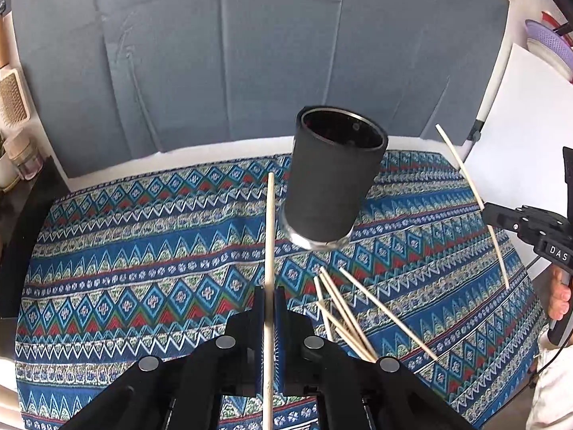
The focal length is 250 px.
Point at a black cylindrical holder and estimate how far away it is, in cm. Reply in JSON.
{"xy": [339, 147], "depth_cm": 22.0}
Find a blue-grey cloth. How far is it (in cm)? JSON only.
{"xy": [138, 65], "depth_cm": 30.2}
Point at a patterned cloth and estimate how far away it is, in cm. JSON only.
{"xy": [140, 266], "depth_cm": 30.9}
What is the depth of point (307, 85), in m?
0.413
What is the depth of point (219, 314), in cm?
27.8
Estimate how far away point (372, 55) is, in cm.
36.9
